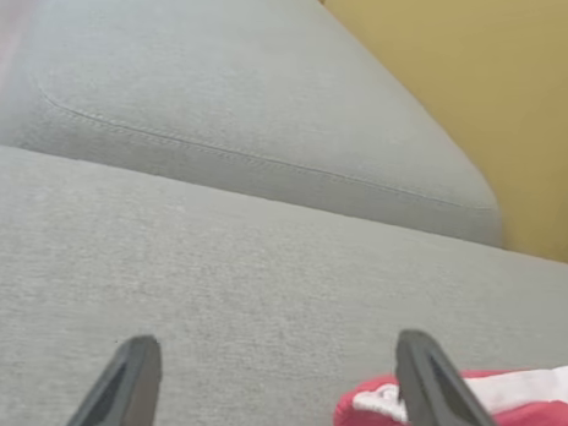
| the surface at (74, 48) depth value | 618 millimeters |
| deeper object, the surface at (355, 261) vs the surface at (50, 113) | the surface at (50, 113) |
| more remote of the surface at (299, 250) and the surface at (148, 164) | the surface at (148, 164) |
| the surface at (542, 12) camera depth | 817 millimeters |
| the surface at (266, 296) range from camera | 302 millimeters |
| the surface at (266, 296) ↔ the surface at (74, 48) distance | 426 millimeters |
